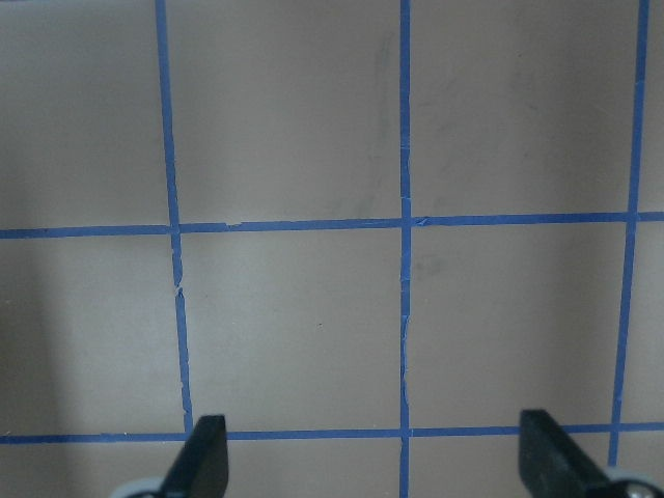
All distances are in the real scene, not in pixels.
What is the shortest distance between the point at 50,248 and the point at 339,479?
0.409m

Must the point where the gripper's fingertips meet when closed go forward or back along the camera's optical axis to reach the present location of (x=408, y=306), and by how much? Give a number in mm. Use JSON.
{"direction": "forward", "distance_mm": 358}

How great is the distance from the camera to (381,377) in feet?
1.742

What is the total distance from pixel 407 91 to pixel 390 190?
100mm

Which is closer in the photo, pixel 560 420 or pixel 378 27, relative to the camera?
pixel 378 27

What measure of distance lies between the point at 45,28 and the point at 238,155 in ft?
0.752

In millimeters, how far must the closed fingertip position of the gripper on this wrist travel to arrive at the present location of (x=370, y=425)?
405

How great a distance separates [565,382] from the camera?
0.530 meters

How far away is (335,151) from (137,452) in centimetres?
40.5

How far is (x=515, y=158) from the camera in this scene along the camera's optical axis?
0.494 m

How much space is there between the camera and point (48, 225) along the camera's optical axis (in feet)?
1.674

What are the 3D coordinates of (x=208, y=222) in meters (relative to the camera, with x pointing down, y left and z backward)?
(-0.030, 0.132, -0.508)

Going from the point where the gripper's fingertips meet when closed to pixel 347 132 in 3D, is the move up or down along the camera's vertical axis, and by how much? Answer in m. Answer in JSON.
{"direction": "up", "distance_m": 0.179}

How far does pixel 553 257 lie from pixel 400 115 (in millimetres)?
220

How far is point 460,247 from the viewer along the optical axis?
20.03 inches

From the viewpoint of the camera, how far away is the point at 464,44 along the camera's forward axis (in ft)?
1.568

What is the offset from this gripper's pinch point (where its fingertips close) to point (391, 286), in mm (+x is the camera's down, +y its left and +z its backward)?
(-19, -50, -355)

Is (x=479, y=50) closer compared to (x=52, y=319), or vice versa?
(x=479, y=50)

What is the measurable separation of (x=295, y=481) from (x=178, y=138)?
0.401 m

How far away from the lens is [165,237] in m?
0.511

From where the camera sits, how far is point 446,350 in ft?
1.725

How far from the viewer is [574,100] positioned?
0.485 metres

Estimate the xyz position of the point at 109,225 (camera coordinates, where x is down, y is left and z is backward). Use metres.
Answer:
(-0.027, 0.237, -0.510)

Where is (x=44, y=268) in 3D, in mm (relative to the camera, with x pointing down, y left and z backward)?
(19, 311, -517)

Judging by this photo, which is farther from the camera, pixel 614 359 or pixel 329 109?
pixel 614 359
